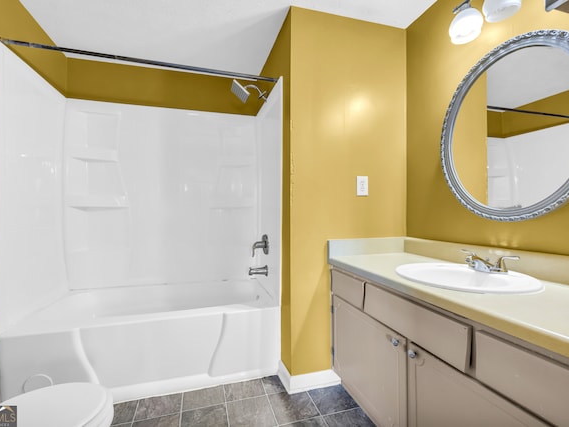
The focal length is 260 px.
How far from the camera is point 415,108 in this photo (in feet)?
5.83

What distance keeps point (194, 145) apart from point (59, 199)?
1141mm

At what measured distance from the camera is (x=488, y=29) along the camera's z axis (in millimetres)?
1347

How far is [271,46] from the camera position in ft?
6.63

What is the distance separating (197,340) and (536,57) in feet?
7.30

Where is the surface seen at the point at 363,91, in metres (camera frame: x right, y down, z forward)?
(0.51, -0.80, 1.74)

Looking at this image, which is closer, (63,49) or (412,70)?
(63,49)

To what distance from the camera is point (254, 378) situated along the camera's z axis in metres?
1.72

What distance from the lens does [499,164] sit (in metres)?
1.29

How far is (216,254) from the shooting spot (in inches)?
95.9

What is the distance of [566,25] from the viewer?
108 cm

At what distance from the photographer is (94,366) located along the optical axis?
142 cm

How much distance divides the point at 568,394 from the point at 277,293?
1.37m

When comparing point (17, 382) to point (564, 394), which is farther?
point (17, 382)

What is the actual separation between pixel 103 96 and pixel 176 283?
175 centimetres

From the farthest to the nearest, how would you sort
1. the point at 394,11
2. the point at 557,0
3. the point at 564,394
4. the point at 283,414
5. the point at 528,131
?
the point at 394,11, the point at 283,414, the point at 528,131, the point at 557,0, the point at 564,394

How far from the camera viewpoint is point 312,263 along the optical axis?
163cm

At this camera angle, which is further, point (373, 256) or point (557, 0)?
point (373, 256)

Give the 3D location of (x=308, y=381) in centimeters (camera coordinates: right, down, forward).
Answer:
(14, 103, 161)

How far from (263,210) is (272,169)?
433 millimetres

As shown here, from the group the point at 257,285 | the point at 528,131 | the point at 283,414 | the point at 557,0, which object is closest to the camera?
the point at 557,0

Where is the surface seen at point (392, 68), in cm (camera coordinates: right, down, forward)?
(74, -100, 183)

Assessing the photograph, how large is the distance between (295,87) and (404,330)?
1405 millimetres
